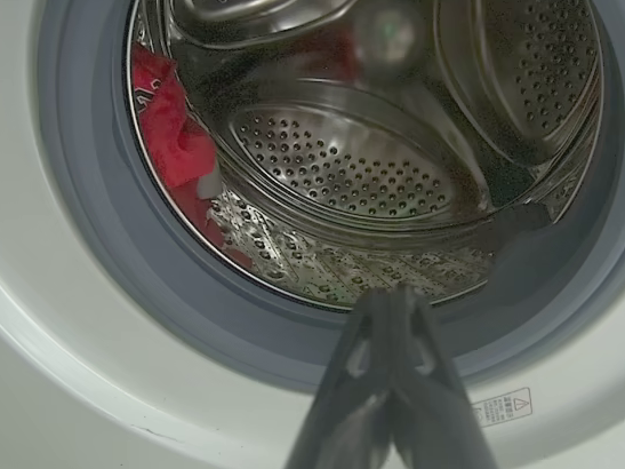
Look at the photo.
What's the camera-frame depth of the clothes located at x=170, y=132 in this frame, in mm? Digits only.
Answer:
470
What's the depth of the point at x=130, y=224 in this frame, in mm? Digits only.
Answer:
367
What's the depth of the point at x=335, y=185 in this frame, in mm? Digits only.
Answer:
747
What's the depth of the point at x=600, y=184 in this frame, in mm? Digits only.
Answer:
289
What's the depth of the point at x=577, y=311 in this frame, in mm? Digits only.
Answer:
321
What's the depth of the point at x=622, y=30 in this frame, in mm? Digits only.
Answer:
243
